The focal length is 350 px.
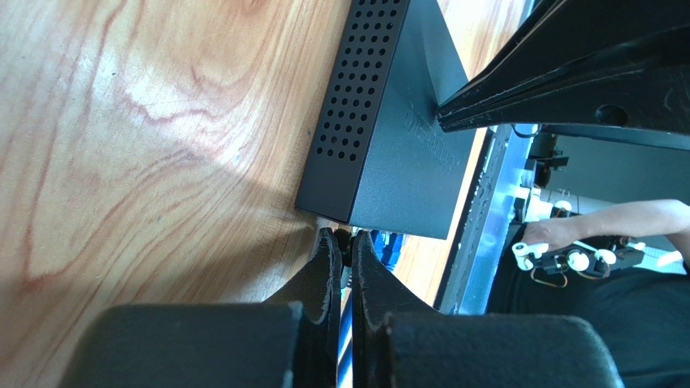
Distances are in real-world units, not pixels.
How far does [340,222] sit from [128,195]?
0.066 metres

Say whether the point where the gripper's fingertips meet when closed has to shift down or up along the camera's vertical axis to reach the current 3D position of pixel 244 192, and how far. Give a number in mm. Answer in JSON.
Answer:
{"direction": "up", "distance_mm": 21}

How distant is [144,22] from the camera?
0.076m

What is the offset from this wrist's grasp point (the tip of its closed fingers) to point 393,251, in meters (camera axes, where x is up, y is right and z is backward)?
(-0.011, 0.025, -0.048)

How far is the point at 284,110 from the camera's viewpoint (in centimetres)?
12.0

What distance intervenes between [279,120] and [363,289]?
0.064m

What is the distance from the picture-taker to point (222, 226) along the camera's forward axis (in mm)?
108

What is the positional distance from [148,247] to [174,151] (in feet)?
0.084

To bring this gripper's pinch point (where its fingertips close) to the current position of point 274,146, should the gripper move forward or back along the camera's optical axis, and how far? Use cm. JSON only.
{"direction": "back", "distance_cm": 3.0}

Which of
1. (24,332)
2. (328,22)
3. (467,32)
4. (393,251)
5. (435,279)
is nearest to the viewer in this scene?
(24,332)

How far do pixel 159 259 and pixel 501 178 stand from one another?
578mm

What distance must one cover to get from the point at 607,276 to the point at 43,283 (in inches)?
42.22

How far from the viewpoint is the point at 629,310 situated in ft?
2.655

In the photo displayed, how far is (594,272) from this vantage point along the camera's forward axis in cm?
84.9

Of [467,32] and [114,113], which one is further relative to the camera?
[467,32]

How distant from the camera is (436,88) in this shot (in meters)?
0.169

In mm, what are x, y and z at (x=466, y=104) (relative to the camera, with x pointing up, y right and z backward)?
(41, 52, -154)

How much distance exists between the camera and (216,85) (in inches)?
3.74

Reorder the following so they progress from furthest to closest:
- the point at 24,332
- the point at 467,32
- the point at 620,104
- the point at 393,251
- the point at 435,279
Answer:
the point at 435,279 → the point at 467,32 → the point at 393,251 → the point at 620,104 → the point at 24,332

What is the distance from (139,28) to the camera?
7.5cm

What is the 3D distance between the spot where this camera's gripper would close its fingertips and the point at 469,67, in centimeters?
22.5

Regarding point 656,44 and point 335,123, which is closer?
point 656,44

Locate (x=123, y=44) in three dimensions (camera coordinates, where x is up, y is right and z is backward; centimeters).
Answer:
(3.2, -4.8, -7.3)

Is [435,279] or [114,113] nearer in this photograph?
[114,113]

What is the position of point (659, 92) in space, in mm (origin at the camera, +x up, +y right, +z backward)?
(27, 81, -91)

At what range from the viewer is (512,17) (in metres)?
0.407

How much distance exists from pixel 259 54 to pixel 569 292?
3.293ft
